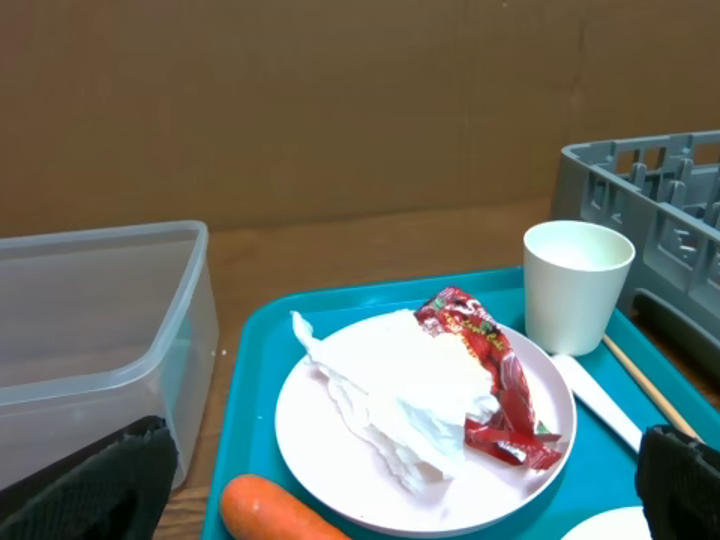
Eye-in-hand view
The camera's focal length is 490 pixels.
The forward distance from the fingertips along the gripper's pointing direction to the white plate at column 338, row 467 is 13.5 centimetres.
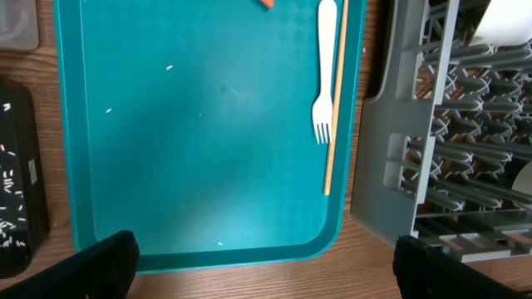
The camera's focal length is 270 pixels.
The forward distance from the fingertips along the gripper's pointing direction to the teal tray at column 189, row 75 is 21.7 centimetres.
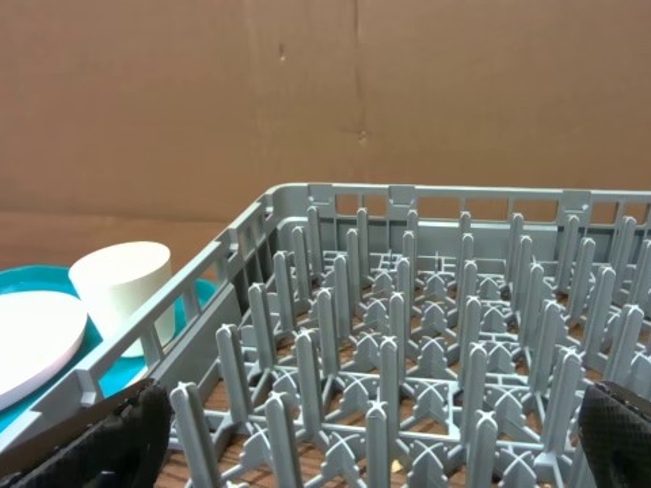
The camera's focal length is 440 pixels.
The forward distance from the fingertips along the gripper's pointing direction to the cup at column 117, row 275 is 24.4 centimetres.
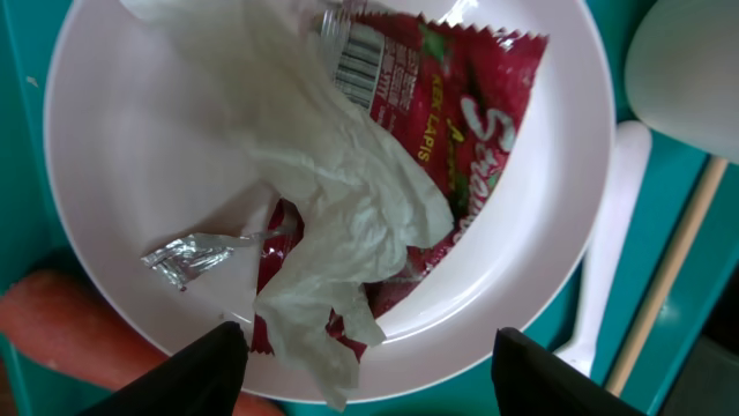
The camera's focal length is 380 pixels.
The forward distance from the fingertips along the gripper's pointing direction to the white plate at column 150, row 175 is 5.7 centimetres.
